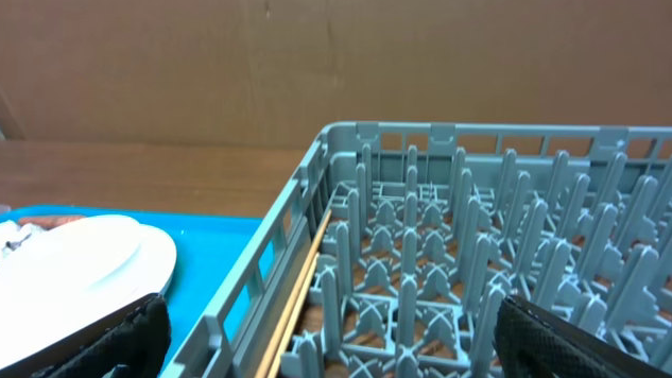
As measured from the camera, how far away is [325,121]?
0.615m

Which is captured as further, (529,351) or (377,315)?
(377,315)

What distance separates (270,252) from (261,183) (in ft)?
0.863

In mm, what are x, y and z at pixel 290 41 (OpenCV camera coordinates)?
(-75, -241, 559)

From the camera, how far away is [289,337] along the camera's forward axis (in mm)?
264

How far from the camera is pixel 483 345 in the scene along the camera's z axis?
0.228 metres

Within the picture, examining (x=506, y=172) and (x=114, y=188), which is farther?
(x=114, y=188)

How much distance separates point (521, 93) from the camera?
52.6cm

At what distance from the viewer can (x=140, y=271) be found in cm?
32.0

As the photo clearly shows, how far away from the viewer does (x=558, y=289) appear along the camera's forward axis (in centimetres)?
28.7

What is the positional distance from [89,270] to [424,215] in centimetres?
33.9

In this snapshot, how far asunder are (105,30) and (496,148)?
0.693m

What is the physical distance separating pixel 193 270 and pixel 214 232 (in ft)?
0.223

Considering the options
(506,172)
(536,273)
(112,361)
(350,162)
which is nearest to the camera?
(112,361)

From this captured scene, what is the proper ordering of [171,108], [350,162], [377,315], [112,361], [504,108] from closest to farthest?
[112,361] < [377,315] < [350,162] < [504,108] < [171,108]

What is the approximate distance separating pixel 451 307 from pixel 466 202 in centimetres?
10.4

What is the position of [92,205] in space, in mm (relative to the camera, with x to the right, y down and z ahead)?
(-364, 25, 506)

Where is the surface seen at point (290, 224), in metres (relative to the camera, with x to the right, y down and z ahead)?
(-0.045, 0.035, 0.336)

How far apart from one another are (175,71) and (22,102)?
421 millimetres

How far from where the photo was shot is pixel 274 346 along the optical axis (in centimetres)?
25.2

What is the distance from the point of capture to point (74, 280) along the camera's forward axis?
29.1cm

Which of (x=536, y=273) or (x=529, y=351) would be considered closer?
(x=529, y=351)

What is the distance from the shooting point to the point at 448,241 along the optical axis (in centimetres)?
37.6
